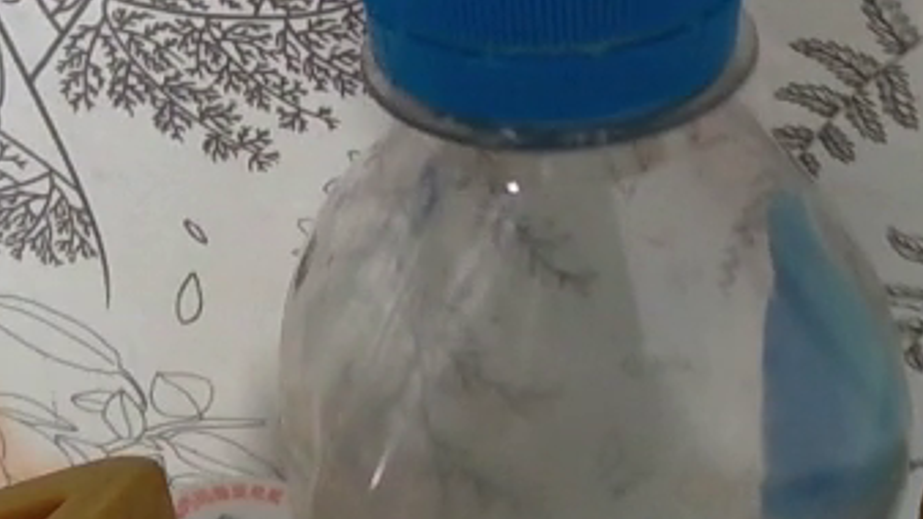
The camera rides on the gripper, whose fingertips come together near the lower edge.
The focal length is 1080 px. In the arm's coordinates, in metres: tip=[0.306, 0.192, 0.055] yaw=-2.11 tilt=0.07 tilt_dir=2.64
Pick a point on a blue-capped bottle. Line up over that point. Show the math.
Blue-capped bottle: pixel (580, 285)
Spot straight below the gripper: (547, 507)
Error right in the picture ≈ 0.002 m
Error up in the picture ≈ 0.026 m
Picture right, in the arm's axes = (cos(yaw), sin(yaw)) = (cos(-2.11), sin(-2.11)) = (-0.513, -0.858)
Picture up, in the arm's axes = (-sin(yaw), cos(yaw)) = (0.858, -0.513)
Move = error right × picture right + error up × picture up = 0.002 × (-0.513, -0.858) + 0.026 × (0.858, -0.513) = (0.021, -0.015) m
Target = tip + move = (0.306, 0.192) + (0.021, -0.015) = (0.327, 0.177) m
Length of the move = √(0.021² + (-0.015)²) = 0.026 m
Lined up already (within 0.02 m)? 0.026 ≥ 0.02, so no
